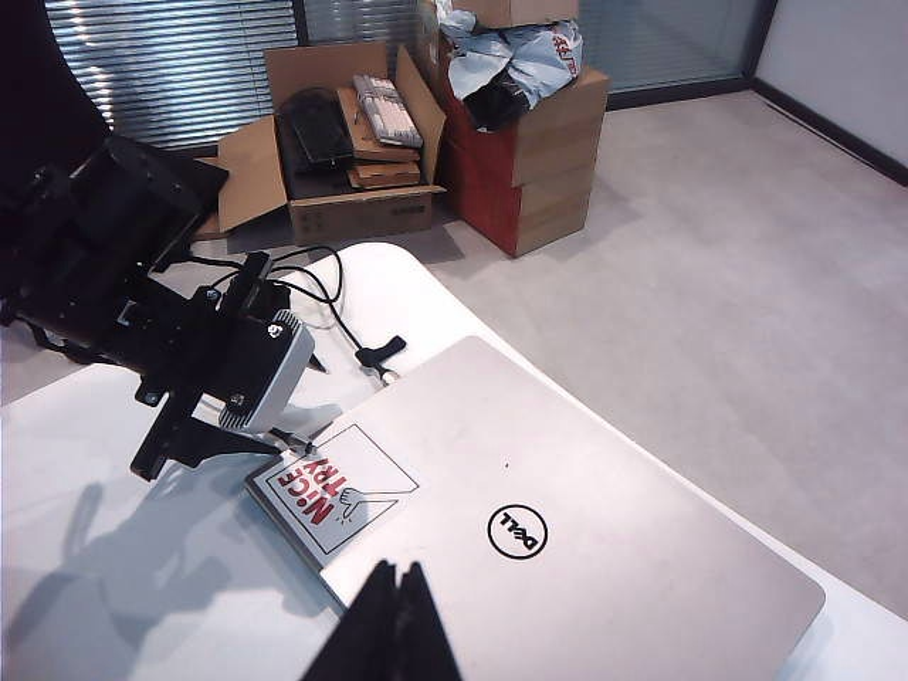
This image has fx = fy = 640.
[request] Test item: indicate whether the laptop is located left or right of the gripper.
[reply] For the laptop, it's right.
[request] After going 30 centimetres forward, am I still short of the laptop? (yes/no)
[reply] no
